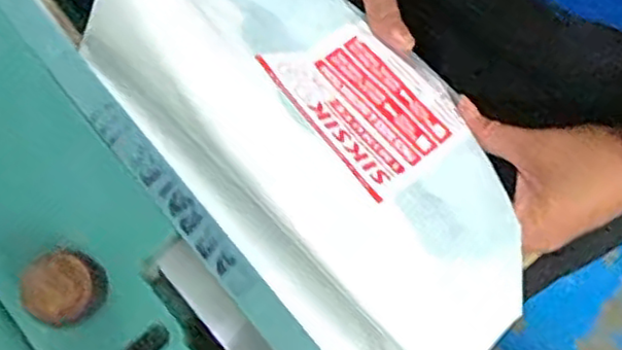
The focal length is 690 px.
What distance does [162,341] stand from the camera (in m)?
0.314

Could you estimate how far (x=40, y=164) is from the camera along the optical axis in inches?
13.21

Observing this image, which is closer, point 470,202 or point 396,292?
point 396,292

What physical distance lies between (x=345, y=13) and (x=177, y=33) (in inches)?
4.49

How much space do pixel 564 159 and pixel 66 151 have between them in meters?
0.274

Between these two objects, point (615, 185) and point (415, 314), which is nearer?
point (415, 314)

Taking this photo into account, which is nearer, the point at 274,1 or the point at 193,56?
the point at 193,56

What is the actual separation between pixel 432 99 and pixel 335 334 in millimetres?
145

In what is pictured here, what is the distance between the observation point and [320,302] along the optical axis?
14.23 inches

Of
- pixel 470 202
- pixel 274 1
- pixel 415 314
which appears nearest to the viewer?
pixel 415 314

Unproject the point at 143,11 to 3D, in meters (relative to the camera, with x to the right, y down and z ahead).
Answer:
(-0.083, -0.081, 0.339)

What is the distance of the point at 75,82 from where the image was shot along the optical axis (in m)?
0.347

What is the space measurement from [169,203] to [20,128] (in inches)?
3.37

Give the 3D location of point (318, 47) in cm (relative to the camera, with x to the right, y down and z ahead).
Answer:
(0.5, -7.4, 39.6)

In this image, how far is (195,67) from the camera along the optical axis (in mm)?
346

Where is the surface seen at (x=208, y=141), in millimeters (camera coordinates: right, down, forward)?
(-52, -17, 351)

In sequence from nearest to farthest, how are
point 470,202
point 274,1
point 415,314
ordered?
point 415,314, point 470,202, point 274,1

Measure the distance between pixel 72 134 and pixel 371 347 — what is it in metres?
0.184

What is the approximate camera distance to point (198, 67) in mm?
346

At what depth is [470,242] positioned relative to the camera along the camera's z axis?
0.344 m

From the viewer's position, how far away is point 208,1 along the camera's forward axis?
351 millimetres

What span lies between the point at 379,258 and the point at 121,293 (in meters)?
0.123

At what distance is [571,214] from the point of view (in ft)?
1.304
